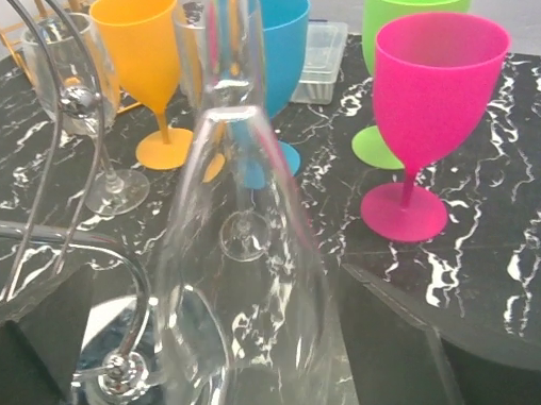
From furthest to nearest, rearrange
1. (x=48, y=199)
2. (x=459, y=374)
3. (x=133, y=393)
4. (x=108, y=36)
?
(x=48, y=199) → (x=108, y=36) → (x=133, y=393) → (x=459, y=374)

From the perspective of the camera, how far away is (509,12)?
0.613 metres

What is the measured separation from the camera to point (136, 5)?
0.443 m

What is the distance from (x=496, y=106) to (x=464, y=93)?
0.278m

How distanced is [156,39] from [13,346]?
357 mm

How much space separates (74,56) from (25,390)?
0.309 metres

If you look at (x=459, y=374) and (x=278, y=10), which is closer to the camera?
(x=459, y=374)

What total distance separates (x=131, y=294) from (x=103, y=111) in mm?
158

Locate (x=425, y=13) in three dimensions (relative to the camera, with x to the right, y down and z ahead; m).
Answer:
(0.111, -0.138, 0.353)

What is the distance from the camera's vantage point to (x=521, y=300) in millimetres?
370

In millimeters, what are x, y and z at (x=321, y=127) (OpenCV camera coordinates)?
(56, -86, 540)

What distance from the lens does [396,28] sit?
0.350 meters

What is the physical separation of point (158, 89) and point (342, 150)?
0.203 m

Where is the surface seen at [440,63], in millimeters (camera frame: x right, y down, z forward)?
(127, -105, 367)

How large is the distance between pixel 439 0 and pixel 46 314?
418 millimetres

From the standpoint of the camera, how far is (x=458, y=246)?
40.9cm

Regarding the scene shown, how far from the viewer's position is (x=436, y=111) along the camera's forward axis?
1.050ft

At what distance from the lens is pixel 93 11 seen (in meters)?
0.409

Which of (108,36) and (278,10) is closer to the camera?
(108,36)

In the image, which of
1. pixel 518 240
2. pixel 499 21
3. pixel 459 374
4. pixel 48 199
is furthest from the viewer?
pixel 499 21

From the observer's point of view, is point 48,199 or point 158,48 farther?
point 48,199

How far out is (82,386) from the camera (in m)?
0.309

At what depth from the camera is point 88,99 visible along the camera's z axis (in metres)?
0.364
